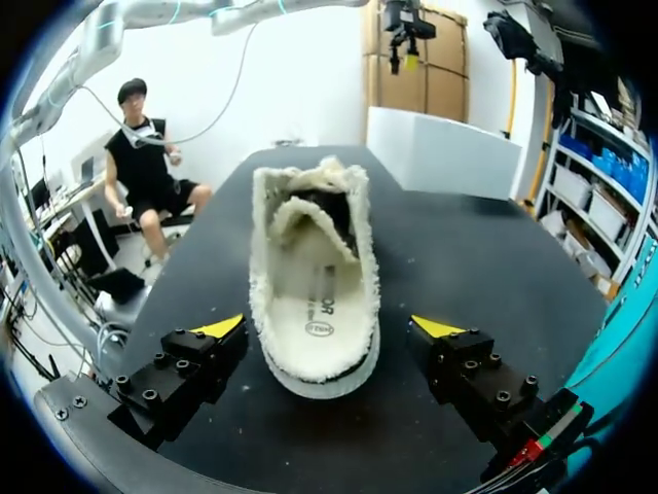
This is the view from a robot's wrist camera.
Q: What's the distance from my viewpoint to the spot at column 487, row 210?
A: I'd say 33.3 centimeters.
Q: Depth to the spot at column 431, row 168, please.
A: Close to 34.9 centimeters.
Q: When you look at this picture and think about how far things are from the camera, which would you say is nearer, the spot at column 410, row 302 or the spot at column 200, row 175?
A: Going with the spot at column 410, row 302.
Q: What's the depth of the spot at column 497, row 247 in this frame?
A: It's roughly 24.0 centimeters from the lens.
Q: The spot at column 283, row 163 or the spot at column 481, row 106, farther from camera?
A: The spot at column 481, row 106, I'd say.
